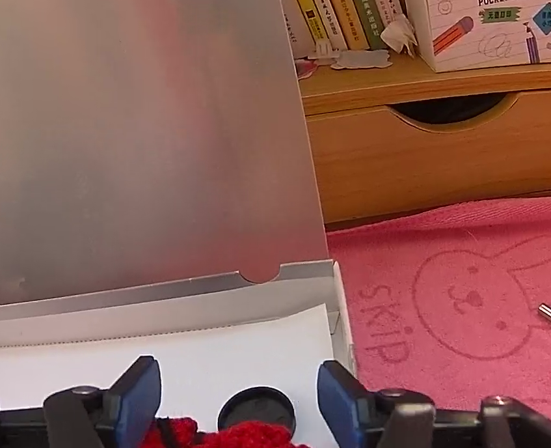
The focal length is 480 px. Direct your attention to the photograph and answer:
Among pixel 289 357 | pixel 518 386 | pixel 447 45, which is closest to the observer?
pixel 518 386

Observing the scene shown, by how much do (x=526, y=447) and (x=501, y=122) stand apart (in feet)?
0.726

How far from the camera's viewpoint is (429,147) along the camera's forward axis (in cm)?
26.3

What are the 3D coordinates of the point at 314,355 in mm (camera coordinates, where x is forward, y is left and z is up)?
(218, -18, -60)

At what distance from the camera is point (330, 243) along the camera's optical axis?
0.945ft

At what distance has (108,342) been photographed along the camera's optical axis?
253 mm

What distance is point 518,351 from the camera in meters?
0.203

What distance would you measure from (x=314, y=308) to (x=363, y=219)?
76 mm

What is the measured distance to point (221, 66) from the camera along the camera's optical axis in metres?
0.222

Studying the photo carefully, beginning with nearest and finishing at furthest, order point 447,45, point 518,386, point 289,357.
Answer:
point 518,386 < point 289,357 < point 447,45

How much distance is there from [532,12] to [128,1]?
0.215 meters

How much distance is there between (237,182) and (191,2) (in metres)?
0.092

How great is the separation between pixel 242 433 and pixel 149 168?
0.146m

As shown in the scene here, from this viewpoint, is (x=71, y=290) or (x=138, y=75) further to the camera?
(x=71, y=290)

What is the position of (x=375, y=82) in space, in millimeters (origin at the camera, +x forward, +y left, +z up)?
(258, -56, 79)

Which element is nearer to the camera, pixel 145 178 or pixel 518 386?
pixel 518 386

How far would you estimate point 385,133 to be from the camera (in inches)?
10.29

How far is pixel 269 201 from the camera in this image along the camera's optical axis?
0.780 feet

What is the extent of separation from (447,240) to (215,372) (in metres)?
0.152

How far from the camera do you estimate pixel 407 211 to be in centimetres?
28.4

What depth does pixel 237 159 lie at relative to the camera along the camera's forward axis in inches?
9.23

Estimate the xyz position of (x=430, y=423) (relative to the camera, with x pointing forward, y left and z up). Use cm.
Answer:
(8.1, -2.9, -3.6)
